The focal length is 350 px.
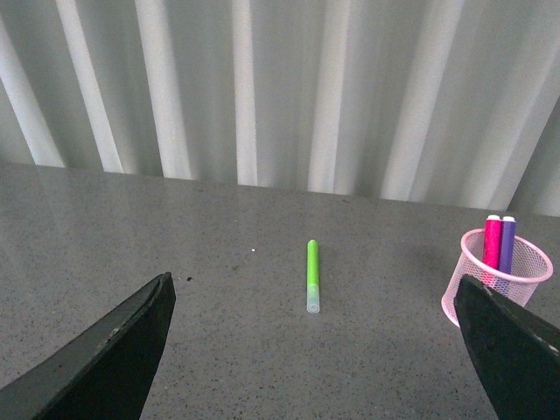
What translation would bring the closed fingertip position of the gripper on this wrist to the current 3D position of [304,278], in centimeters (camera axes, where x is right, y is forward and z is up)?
(2.4, 37.3, -6.5)

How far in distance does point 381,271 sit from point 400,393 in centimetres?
18.2

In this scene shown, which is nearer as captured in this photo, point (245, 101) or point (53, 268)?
point (53, 268)

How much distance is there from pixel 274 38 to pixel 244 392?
20.29 inches

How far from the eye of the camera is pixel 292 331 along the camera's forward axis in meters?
0.40

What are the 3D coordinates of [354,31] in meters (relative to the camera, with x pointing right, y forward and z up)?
(0.113, 0.526, 0.278)

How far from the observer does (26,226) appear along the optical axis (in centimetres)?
55.5

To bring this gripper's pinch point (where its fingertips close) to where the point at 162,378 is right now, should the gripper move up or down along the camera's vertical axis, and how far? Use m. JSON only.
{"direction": "down", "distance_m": 0.139}

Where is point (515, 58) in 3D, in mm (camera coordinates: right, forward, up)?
(373, 548, 248)

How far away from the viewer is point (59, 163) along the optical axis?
75.0 cm

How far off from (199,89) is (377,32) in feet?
1.06

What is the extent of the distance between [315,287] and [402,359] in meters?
0.13

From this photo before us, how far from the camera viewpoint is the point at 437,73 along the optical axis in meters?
0.54

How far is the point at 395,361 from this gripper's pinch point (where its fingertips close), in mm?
319

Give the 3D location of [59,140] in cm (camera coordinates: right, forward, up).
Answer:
(-46.5, 72.8, 15.7)

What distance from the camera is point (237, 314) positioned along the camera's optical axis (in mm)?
415

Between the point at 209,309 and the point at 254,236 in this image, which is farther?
the point at 254,236

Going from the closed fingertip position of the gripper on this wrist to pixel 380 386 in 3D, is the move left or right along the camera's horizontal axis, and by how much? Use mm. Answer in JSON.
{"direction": "right", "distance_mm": 90}

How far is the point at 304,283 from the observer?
0.47 m

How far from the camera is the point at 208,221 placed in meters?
0.59

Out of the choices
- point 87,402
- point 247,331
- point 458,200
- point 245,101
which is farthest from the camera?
point 458,200

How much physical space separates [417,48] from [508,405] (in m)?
0.58

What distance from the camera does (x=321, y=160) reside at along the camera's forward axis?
66.0 cm

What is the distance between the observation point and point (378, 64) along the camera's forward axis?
58.0 cm

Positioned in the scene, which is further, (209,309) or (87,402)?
(209,309)

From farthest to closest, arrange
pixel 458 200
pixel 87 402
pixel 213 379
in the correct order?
pixel 458 200 → pixel 213 379 → pixel 87 402

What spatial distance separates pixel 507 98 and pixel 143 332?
2.232 ft
